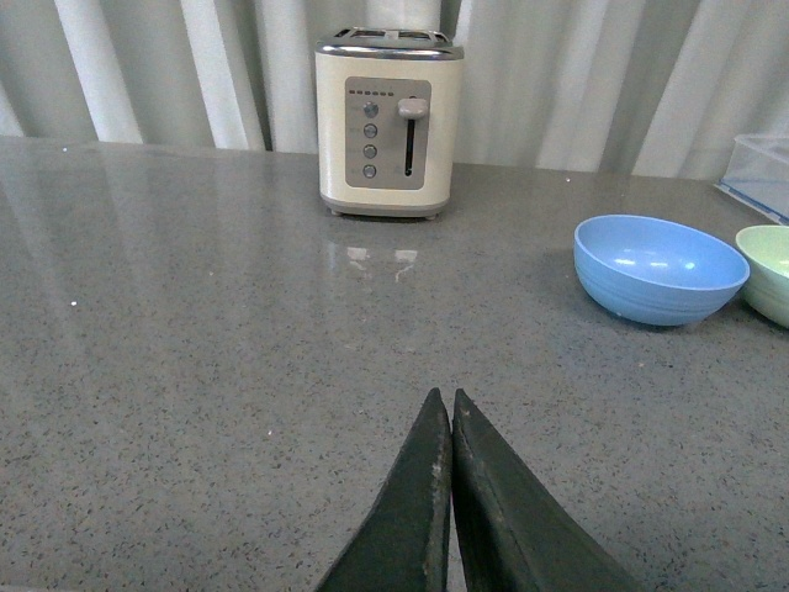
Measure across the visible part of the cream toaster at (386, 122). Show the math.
Physical size ~ 14.2 cm
Endpoints: (318, 120), (455, 125)
Size in pixels = sqrt((455 - 318)**2 + (125 - 120)**2) = 137 px
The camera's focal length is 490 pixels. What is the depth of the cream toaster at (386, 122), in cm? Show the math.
Distance = focal length * physical size / size in pixels = 490 * 14.2 / 137 = 50.8 cm
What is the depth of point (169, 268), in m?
0.455
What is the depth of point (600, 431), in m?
0.305
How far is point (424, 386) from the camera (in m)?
0.332
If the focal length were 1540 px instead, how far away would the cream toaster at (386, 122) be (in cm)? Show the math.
Distance = focal length * physical size / size in pixels = 1540 * 14.2 / 137 = 159.6 cm
